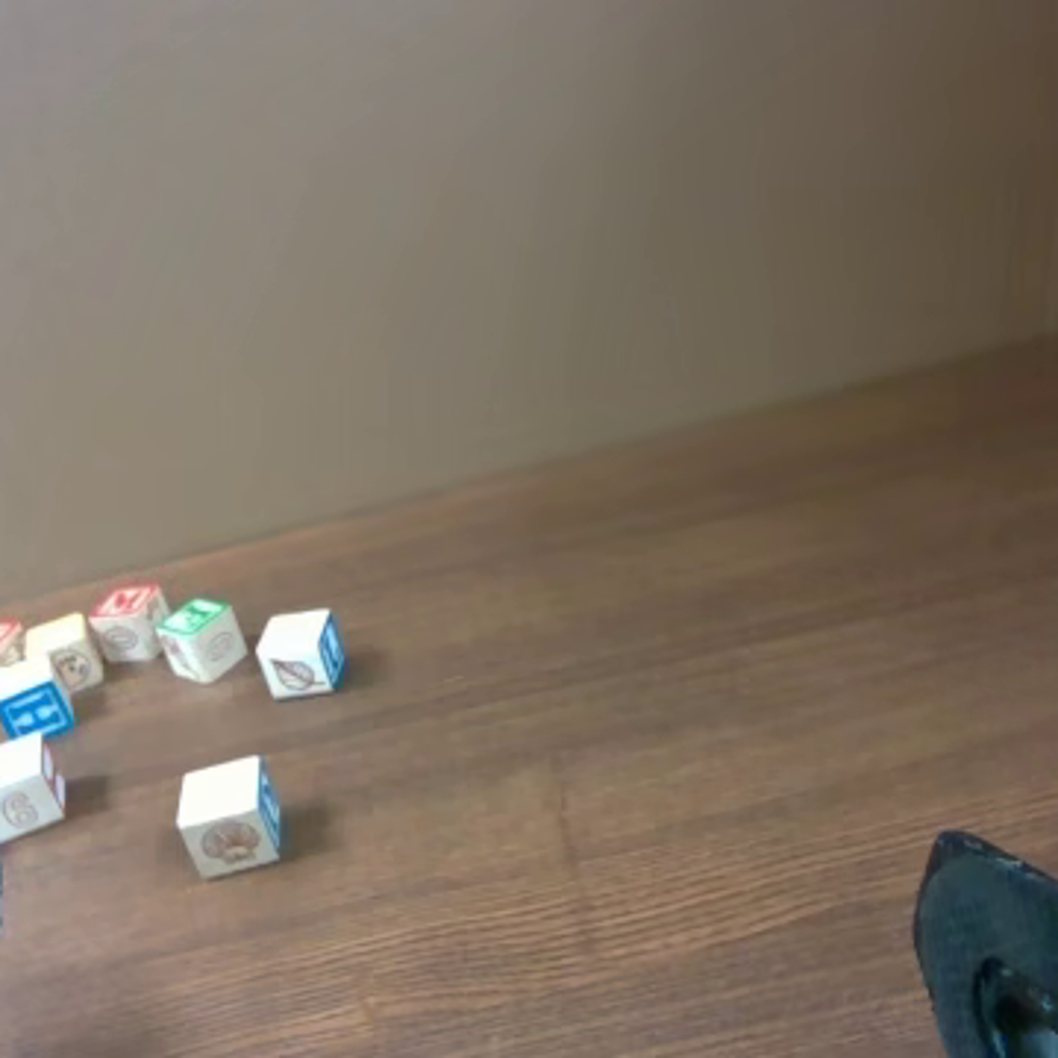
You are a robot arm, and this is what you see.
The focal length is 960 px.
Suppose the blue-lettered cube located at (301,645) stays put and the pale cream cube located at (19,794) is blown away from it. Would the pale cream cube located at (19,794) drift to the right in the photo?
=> No.
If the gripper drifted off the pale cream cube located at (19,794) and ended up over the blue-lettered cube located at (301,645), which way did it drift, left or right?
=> Right.
